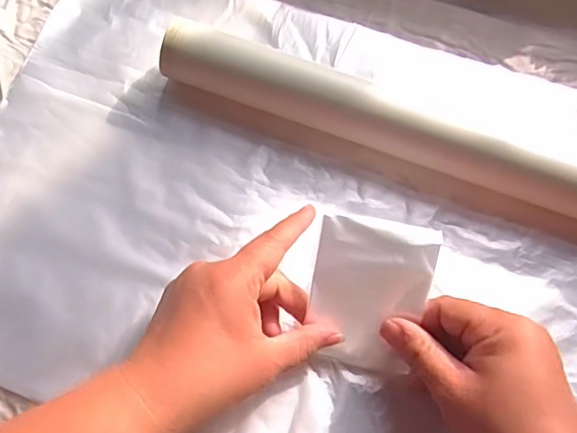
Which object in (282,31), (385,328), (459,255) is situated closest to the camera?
(385,328)

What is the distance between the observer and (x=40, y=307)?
1.004 feet

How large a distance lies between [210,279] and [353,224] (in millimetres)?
83

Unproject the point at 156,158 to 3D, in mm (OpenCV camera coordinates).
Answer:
(-88, -39, 340)

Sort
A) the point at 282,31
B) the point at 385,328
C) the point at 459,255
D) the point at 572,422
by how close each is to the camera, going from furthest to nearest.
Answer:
the point at 282,31 → the point at 459,255 → the point at 385,328 → the point at 572,422

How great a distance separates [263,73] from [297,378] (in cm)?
19.2

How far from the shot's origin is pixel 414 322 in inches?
11.43

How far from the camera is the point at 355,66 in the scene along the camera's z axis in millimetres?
373

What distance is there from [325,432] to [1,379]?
0.188 meters

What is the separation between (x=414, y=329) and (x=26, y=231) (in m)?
0.241

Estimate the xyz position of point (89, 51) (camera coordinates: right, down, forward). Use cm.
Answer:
(-14.1, -11.7, 35.9)

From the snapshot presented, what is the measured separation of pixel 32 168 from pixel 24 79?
0.217 feet

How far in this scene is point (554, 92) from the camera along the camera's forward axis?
0.376 meters

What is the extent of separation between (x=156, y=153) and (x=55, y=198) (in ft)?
0.231

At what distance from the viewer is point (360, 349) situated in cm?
30.2

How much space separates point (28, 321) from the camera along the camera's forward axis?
0.303 metres

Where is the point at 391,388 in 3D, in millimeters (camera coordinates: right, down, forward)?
(60, 100, 306)

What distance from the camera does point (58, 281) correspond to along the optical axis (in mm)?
311

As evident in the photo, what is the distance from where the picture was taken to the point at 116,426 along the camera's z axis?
229 millimetres

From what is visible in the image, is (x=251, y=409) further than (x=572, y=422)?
Yes

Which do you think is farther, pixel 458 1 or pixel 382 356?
pixel 458 1

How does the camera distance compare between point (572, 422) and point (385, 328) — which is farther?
point (385, 328)

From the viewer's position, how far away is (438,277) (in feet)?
1.065
